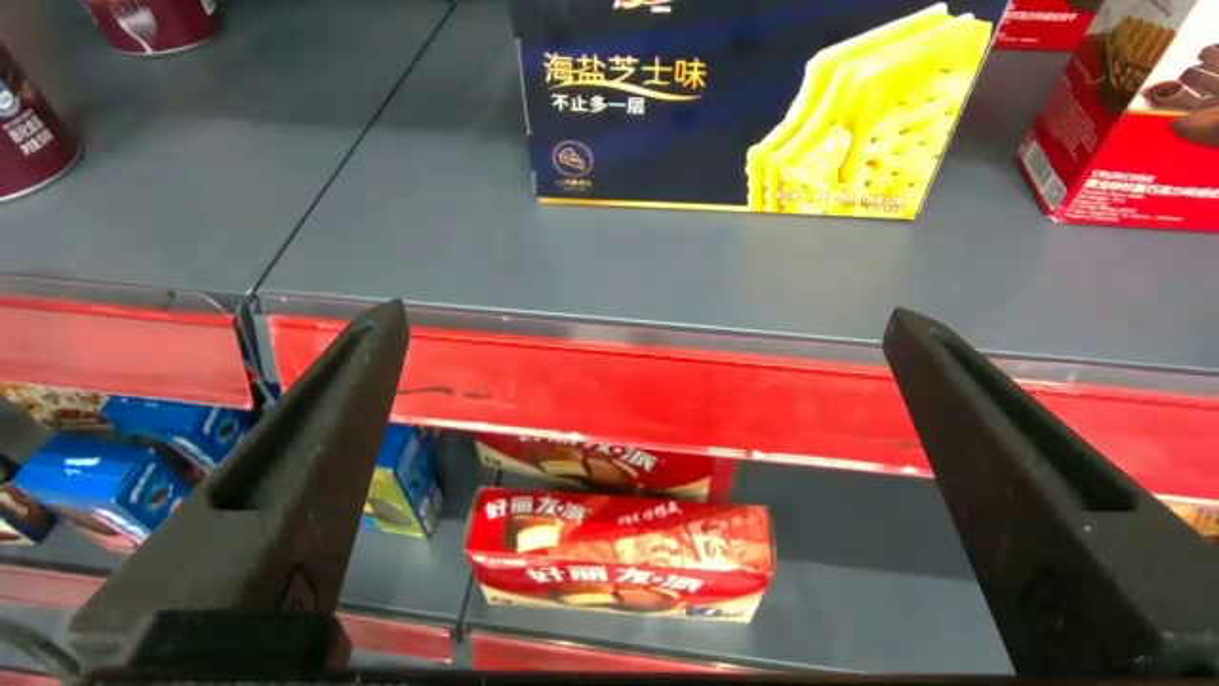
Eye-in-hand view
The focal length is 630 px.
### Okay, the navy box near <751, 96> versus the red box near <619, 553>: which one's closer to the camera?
navy box

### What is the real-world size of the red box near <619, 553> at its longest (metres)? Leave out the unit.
0.246

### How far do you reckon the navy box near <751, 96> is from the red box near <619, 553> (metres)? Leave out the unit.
0.375

